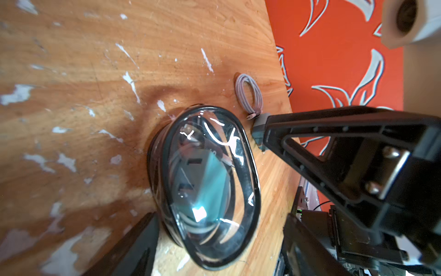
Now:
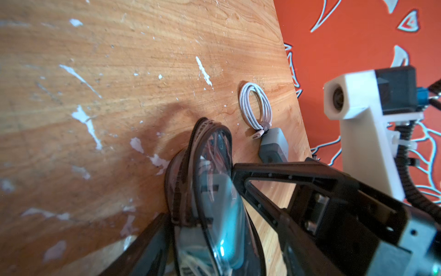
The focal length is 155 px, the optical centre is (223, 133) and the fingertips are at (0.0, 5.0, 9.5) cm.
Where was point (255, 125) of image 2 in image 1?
[248, 108]
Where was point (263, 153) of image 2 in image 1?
[255, 132]
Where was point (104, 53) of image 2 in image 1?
[140, 39]
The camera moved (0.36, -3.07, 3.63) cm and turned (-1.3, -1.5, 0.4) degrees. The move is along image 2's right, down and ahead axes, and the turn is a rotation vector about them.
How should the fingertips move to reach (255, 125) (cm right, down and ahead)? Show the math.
Same point in image 1: (248, 108)
Lens distortion: small, but non-square pixels can throw off triangulation
Depth by eye ≈ 19.7 cm
Right of the camera = (x - centre x) × depth / focal length = (255 - 223) × 19.7 / 155 = 4.1 cm
Down from the camera = (y - centre y) × depth / focal length = (125 - 133) × 19.7 / 155 = -1.0 cm
Offset = (right, down, depth) - fingertips = (4.1, -1.0, 19.7) - (0.0, 5.0, 9.5) = (4.1, -6.0, 10.2) cm
Is that point where the fingertips would close? no
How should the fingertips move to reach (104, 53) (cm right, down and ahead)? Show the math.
Same point in image 1: (140, 39)
Lens distortion: small
With the camera's turn undone = (140, 39) rotated by (1.3, 1.5, -0.4) degrees = (143, 36)
Shift in x = 143 - 104 = 39 px
Pixels from centre = 143 - 223 = -80 px
Depth = (focal length × move right - pixels from centre × move ahead) / shift = (155 × 0.36 - (-80) × 3.63) / 39 = (55.8 - (-290.4)) / 39 = 346.2 / 39 = 8.9 cm
Right of the camera ≈ -6.8 cm
Down from the camera ≈ -4.3 cm
Offset = (right, down, depth) - fingertips = (-6.8, -4.3, 8.9) - (0.0, 5.0, 9.5) = (-6.8, -9.3, -0.6) cm
Is that point where the fingertips would close? no
